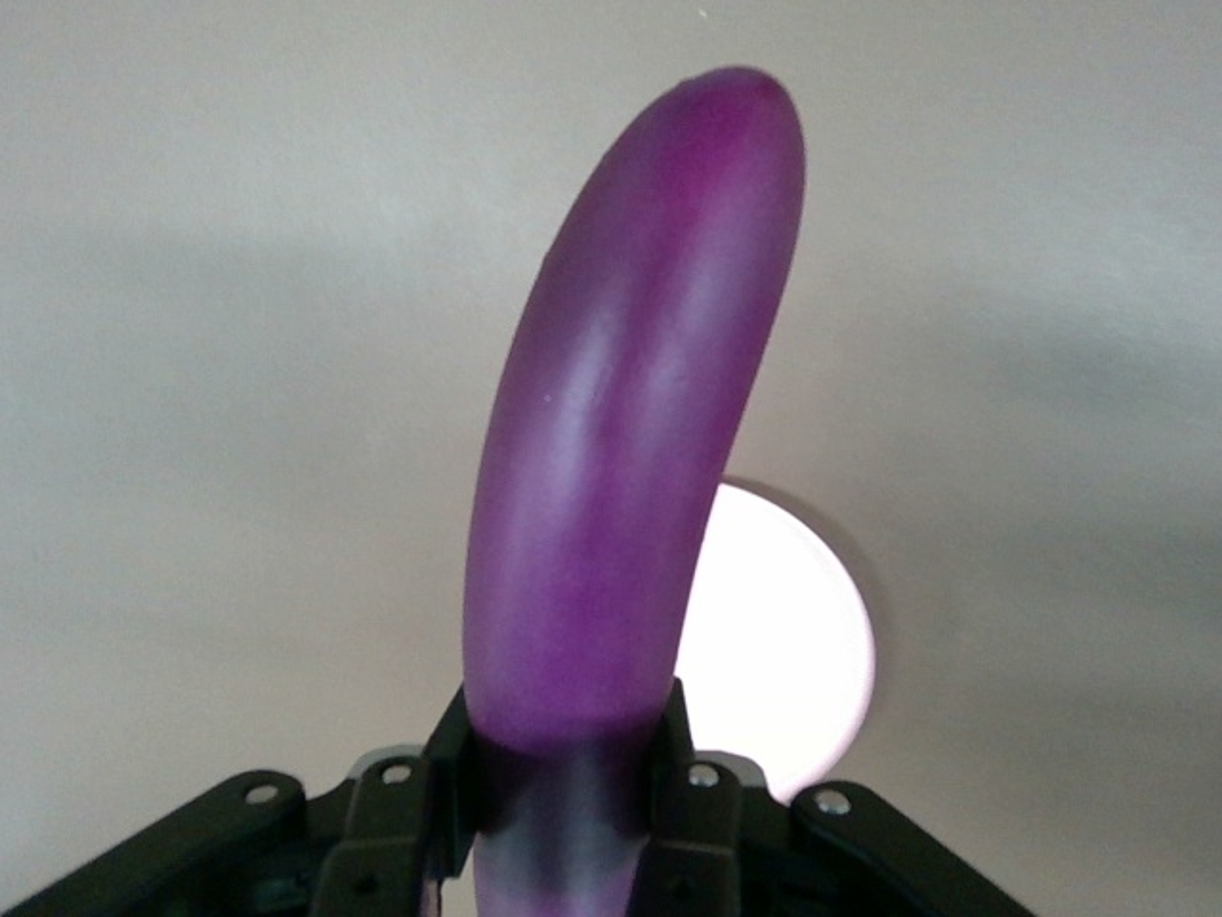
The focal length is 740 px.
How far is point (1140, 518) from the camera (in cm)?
36.5
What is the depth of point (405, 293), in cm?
39.9
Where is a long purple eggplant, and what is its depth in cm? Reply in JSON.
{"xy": [646, 319], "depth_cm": 9.6}
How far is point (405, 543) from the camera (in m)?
0.44
